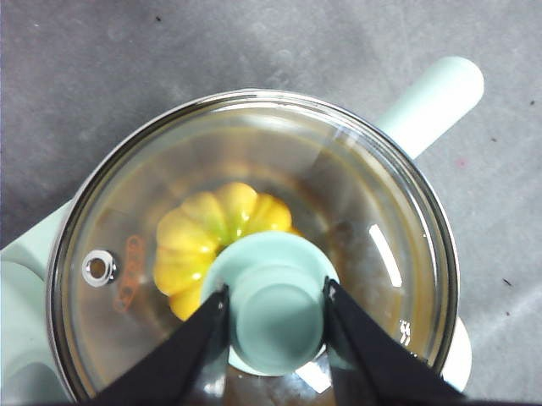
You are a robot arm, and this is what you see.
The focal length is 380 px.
Find the lid. Give the pixel, then the depth in centimetres. If something is missing from the image, reply "none".
339,194, 16.9 centimeters
Find the yellow pumpkin. Give the pixel, then the depth in centimetres. If something is missing from the image, reply "none".
204,238, 16.9 centimeters
